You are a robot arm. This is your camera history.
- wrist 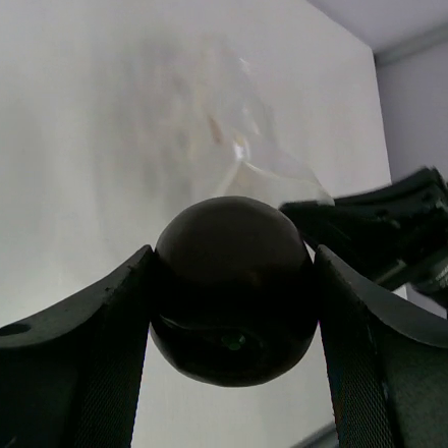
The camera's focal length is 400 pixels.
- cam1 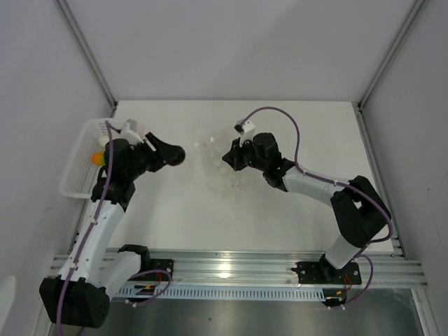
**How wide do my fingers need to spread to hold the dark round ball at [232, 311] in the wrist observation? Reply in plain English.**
The real width of the dark round ball at [232, 311] in the wrist observation is roughly 50 millimeters.

